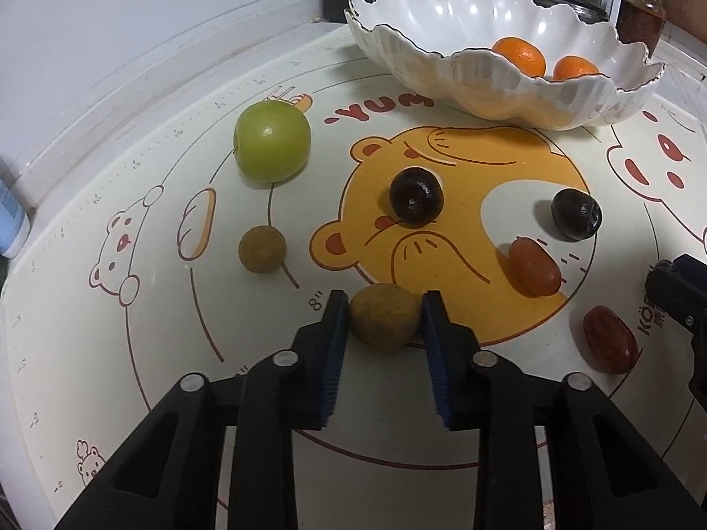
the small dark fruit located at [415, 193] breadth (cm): 2.5
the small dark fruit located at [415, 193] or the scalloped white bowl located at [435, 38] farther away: scalloped white bowl
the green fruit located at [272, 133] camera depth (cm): 15.6
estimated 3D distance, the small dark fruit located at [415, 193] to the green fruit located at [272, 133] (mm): 82
